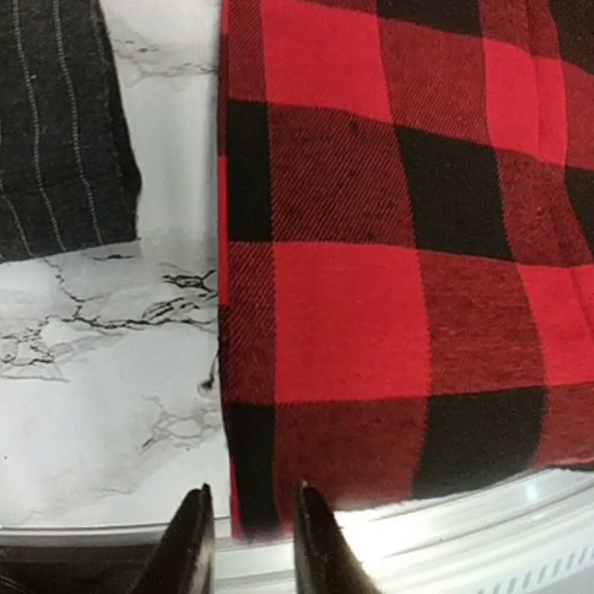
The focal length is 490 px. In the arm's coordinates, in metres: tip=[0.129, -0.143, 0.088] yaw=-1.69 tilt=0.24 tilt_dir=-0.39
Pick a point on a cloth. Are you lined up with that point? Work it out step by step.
Cloth: at (461, 138)
Going straight down, the gripper lands at: (245, 415)
Gap right in the picture ~ 0.077 m
Gap up in the picture ~ 0.078 m
Picture right, in the arm's axes = (cos(yaw), sin(yaw)) = (cos(-1.69), sin(-1.69)) = (-0.119, -0.993)
Picture up, in the arm's axes = (-sin(yaw), cos(yaw)) = (0.993, -0.119)
Move = gap right * picture right + gap up * picture up = 0.077 * (-0.119, -0.993) + 0.078 * (0.993, -0.119) = (0.068, -0.086) m
Target = tip + move = (0.129, -0.143) + (0.068, -0.086) = (0.197, -0.229) m
Distance to move = sqrt(0.068**2 + (-0.086)**2) = 0.110 m
Lined up (within 0.02 m)? 0.110 >= 0.02, so no
